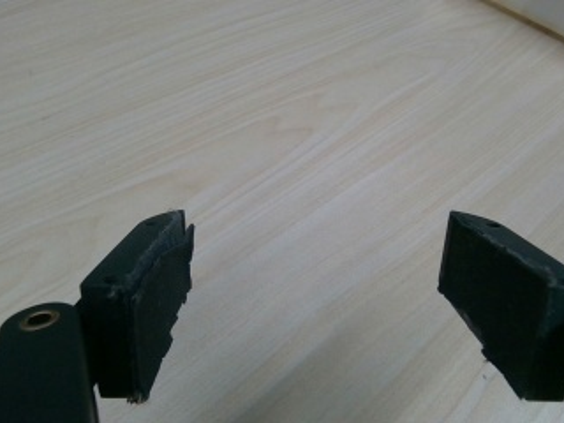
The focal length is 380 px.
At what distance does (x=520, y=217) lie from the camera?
0.206 metres

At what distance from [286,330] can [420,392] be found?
59 mm

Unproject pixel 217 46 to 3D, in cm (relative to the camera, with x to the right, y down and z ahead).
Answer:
(-4.9, -12.5, 28.9)

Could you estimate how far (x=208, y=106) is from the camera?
0.247m

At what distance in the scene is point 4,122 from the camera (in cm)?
23.0

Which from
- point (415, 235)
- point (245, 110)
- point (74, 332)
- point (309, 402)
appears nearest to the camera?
point (74, 332)

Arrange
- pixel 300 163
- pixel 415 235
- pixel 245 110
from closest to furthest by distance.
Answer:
pixel 415 235
pixel 300 163
pixel 245 110

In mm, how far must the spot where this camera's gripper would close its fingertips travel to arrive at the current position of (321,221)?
87

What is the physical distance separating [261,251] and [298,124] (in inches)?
3.74

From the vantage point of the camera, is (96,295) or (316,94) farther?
(316,94)

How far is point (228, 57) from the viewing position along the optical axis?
0.281 m

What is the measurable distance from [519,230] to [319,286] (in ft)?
0.372

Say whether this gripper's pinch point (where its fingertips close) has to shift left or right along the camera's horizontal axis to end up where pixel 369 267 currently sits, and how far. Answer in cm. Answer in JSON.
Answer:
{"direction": "right", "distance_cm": 3.2}

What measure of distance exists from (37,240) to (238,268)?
0.099 meters

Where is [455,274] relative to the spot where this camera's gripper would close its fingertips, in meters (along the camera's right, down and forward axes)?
(0.033, 0.009, -0.017)

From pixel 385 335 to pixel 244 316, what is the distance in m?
0.062

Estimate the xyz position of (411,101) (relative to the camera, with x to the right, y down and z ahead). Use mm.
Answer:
(89, -76, 261)

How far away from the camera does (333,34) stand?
308mm

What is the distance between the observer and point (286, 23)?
0.314 meters

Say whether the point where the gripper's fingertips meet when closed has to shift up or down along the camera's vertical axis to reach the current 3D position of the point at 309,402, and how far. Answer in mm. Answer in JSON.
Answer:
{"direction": "down", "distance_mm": 68}

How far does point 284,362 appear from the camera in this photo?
0.156m

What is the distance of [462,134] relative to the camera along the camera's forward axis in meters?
0.244

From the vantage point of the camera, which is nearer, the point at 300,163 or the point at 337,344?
the point at 337,344

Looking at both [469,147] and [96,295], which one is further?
[469,147]

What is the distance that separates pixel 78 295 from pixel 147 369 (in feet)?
0.375

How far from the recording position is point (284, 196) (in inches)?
8.15

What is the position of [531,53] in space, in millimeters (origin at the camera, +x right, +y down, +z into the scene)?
(201, -127, 305)
